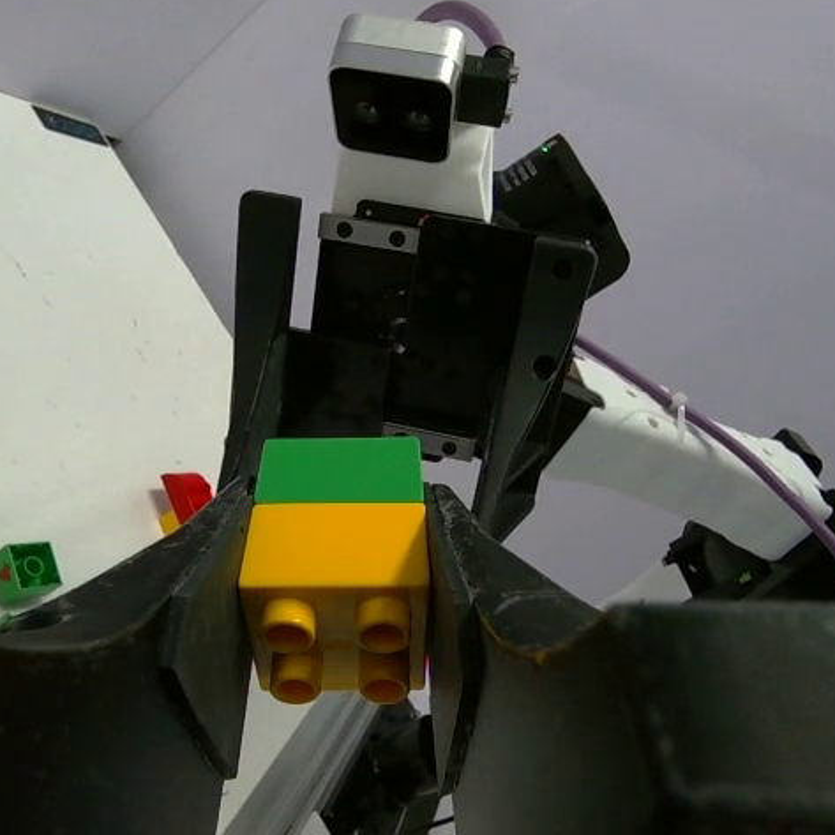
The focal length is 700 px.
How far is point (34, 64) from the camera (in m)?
0.73
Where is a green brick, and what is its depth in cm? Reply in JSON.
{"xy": [300, 468], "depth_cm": 13.6}
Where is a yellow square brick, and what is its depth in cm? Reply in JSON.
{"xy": [336, 571], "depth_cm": 11.7}
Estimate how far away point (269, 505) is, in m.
0.13
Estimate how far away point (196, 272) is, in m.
0.93
